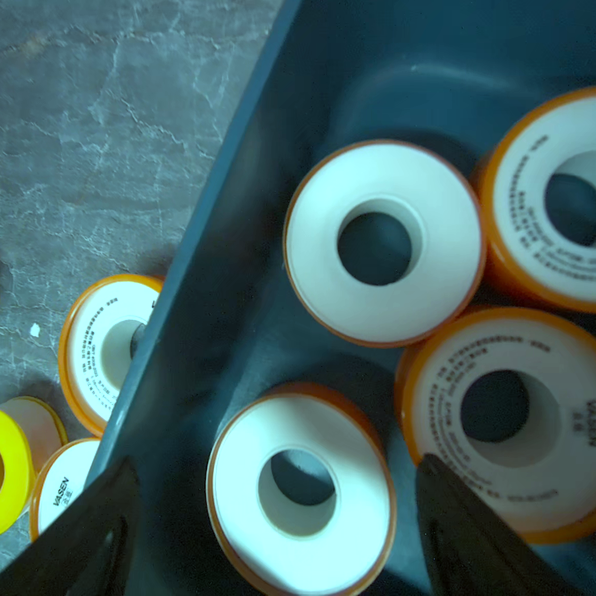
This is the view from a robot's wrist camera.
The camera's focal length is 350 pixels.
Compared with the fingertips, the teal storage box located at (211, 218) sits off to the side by 19 millimetres to the left.
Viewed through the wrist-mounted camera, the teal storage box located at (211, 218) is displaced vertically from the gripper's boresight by 56 millimetres up.
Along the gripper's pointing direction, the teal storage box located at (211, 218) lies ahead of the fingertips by 40 millimetres.
